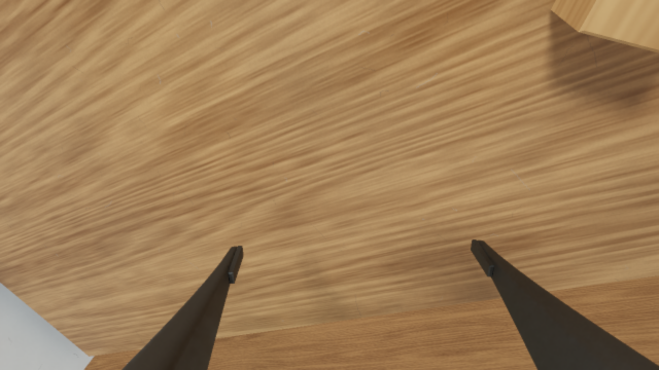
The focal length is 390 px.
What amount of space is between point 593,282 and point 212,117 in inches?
7.76

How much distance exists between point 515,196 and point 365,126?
73mm

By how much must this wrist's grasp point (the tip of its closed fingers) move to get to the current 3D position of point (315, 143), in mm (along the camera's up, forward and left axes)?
(41, 38, 16)

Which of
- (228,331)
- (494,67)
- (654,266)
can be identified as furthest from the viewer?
(228,331)

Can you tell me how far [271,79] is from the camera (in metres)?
0.164

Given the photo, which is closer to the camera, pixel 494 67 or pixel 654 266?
pixel 494 67

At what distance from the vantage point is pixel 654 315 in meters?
1.314

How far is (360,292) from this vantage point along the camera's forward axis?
0.227 metres

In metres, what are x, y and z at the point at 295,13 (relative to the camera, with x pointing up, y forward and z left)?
(0.064, 0.147, 0.013)

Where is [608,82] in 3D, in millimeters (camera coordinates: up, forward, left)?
(36, 138, -98)

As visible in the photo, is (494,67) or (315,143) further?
(315,143)

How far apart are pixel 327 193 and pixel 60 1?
14.1cm

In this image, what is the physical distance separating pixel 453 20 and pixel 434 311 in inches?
60.84

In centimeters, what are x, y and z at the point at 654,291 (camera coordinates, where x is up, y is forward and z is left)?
(-34.3, 126.0, -104.6)

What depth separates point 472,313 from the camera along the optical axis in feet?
4.901

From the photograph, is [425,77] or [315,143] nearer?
[425,77]

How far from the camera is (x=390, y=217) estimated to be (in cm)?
19.2

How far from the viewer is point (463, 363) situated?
5.495 feet

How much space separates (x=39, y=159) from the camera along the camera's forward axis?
0.221 metres

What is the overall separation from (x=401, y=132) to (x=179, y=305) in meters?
0.205

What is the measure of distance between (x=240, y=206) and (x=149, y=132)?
5.8 centimetres

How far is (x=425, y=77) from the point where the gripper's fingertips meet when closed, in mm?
70

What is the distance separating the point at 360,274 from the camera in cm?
21.9

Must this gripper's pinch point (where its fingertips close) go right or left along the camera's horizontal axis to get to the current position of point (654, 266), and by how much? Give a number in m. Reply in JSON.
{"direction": "right", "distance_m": 0.137}

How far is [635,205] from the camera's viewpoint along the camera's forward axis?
0.530 feet

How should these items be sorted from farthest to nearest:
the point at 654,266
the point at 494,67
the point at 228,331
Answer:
1. the point at 228,331
2. the point at 654,266
3. the point at 494,67

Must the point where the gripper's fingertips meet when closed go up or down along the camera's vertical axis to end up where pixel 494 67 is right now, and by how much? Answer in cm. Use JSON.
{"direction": "up", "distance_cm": 6.5}
